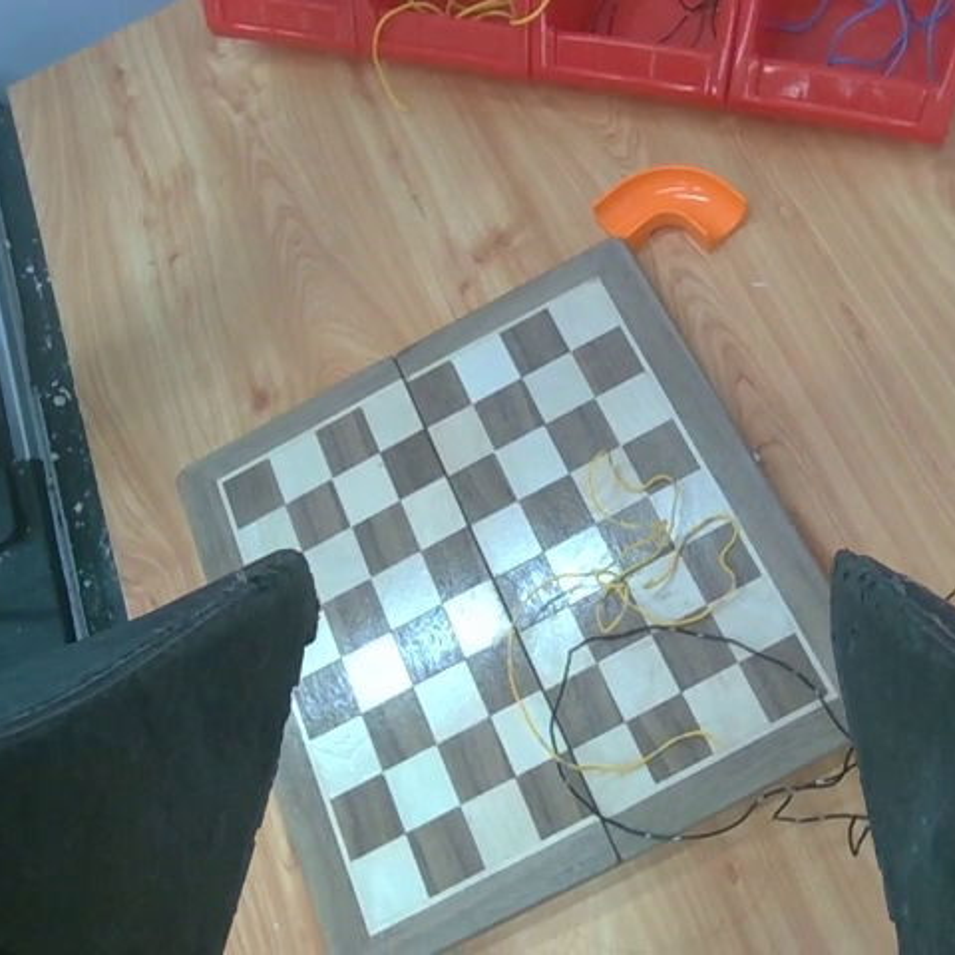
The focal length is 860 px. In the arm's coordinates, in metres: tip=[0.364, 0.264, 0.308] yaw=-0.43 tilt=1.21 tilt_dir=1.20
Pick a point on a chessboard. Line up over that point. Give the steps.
Chessboard: pixel (466, 482)
Going straight down, the gripper lands at: (666, 692)
Offset right in the picture ≈ -0.102 m
Offset up in the picture ≈ 0.108 m
Picture right, in the arm's axes = (cos(yaw), sin(yaw)) = (cos(-0.43), sin(-0.43)) = (0.909, -0.417)
Picture up, in the arm's axes = (-sin(yaw), cos(yaw)) = (0.417, 0.909)
Move = offset right × picture right + offset up × picture up = -0.102 × (0.909, -0.417) + 0.108 × (0.417, 0.909) = (-0.048, 0.141) m
New position = tip + move = (0.364, 0.264) + (-0.048, 0.141) = (0.316, 0.405) m
Distance to move = √((-0.048)² + 0.141²) = 0.149 m
Lined up before moving (within 0.02 m)? 0.149 ≥ 0.02, so no
